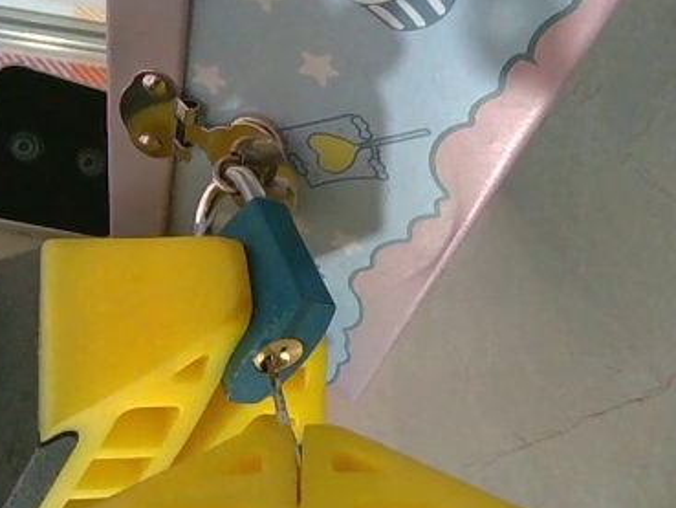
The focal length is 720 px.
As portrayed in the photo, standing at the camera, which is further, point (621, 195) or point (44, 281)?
point (621, 195)

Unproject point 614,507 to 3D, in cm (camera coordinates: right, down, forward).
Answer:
(7.0, 6.4, 19.3)

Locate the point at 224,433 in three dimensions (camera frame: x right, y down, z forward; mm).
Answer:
(-20, 30, 124)

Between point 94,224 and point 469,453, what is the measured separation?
0.151 meters

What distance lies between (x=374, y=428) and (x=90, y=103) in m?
0.202

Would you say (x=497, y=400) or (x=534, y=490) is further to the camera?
(x=497, y=400)

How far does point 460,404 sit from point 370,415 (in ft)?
0.258

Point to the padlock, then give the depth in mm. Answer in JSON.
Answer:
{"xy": [273, 283], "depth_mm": 112}

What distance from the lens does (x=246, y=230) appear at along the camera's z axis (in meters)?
0.119

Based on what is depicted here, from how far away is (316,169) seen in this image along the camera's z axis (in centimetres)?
13.2

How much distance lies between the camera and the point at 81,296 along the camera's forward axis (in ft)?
0.377

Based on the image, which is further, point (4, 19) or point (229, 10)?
point (4, 19)

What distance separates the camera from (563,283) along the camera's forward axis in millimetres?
217

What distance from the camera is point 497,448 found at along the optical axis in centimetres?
24.3

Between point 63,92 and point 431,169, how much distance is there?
11.2 cm

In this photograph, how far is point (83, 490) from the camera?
11.9 cm

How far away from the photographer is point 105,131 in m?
0.192

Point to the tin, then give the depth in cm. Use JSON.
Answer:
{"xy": [479, 26], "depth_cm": 10.2}

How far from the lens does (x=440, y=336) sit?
283mm
